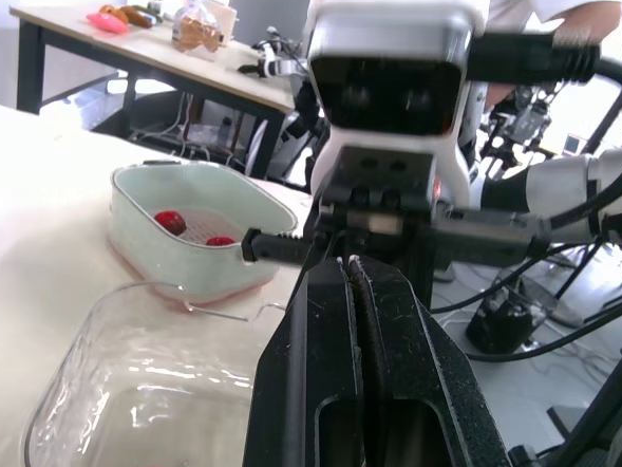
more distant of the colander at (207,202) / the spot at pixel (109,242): the colander at (207,202)
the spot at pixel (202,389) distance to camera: 0.301 m
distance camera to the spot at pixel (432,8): 0.101 m
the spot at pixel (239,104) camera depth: 1.114 m
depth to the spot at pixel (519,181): 0.324 m
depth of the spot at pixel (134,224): 0.348 m
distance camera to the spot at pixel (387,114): 0.138 m
